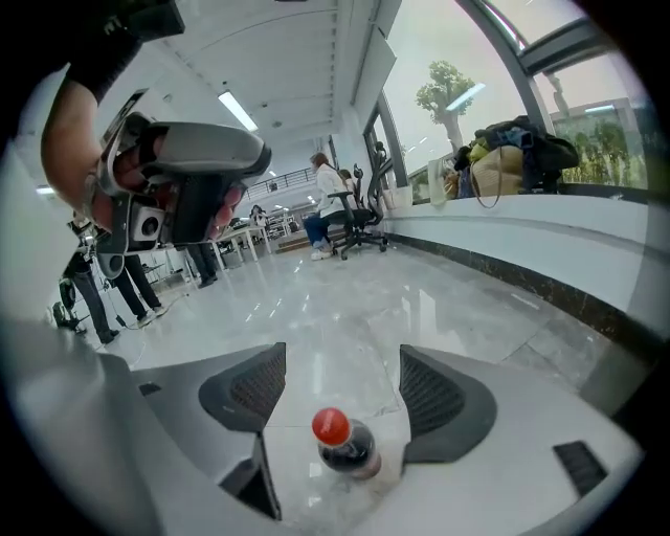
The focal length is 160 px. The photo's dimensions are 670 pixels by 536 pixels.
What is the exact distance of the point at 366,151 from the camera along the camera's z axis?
255.2 centimetres

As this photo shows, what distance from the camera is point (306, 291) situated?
1.057m

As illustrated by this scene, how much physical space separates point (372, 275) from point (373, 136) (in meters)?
2.583

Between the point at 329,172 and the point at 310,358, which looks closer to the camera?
the point at 310,358

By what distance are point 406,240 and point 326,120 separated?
362.3 centimetres

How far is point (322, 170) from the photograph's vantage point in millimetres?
1530

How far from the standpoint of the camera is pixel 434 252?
3.650 feet

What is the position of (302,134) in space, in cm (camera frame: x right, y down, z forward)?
(-78.0, -310.8, 298.4)

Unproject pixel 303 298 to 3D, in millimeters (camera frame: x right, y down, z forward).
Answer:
(-202, 191, 957)

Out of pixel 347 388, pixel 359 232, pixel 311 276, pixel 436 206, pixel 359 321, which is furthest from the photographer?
pixel 359 232

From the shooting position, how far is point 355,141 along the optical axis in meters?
2.490

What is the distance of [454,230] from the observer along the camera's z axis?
0.828 metres

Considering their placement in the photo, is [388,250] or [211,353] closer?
[211,353]

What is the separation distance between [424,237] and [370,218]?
648mm

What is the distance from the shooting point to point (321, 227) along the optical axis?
200.1 centimetres

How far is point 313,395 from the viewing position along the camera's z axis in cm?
34.2

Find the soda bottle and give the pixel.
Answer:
(340, 444)

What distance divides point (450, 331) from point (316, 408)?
455 millimetres
